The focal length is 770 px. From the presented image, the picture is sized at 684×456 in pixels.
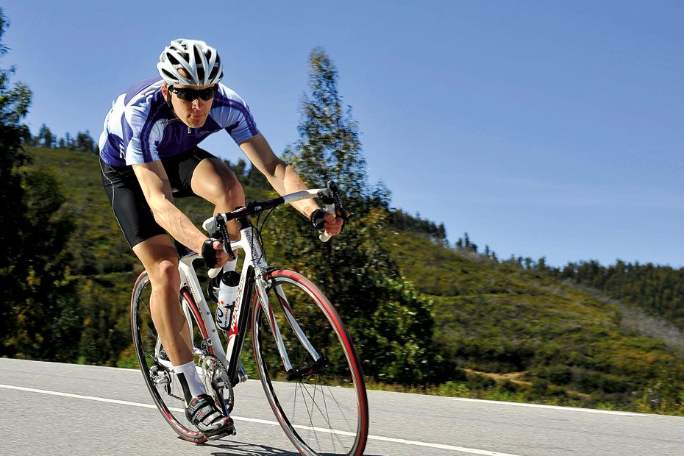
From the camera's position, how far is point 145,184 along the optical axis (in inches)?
157

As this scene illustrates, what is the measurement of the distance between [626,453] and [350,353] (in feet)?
6.74

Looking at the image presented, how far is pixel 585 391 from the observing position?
62.3 metres

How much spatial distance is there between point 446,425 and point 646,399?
945cm

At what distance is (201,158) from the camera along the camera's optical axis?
448cm

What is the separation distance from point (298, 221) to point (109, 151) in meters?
21.6

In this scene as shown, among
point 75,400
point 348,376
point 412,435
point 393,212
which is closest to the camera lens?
point 348,376

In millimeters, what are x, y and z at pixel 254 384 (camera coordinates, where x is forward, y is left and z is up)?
(7579, 867, -1541)

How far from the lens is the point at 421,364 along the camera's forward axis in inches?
1549

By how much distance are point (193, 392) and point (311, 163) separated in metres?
23.6

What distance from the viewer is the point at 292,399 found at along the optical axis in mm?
3934

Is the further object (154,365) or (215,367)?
(154,365)

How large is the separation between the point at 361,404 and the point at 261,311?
808 mm

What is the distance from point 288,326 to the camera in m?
3.91

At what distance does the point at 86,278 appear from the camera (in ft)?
208

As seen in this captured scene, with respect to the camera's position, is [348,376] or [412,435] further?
[412,435]

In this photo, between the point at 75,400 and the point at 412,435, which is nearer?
the point at 412,435

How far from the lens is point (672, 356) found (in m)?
71.4

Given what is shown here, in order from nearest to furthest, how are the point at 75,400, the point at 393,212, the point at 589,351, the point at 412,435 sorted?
the point at 412,435
the point at 75,400
the point at 393,212
the point at 589,351

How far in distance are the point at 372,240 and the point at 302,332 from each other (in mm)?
22371

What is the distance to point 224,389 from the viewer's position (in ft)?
13.7

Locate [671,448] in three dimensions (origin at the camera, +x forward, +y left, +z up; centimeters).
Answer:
(463, -198, -133)

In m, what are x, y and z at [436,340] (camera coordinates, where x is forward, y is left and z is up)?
(54.11, -6.65, -7.95)
